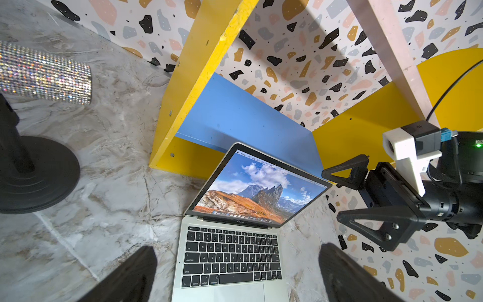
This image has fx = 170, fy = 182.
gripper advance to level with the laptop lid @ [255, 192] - 21.9cm
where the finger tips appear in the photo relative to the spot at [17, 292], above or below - Above
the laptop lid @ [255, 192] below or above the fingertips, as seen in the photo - Above
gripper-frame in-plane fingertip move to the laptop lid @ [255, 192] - Right 3.6cm / down 13.0cm
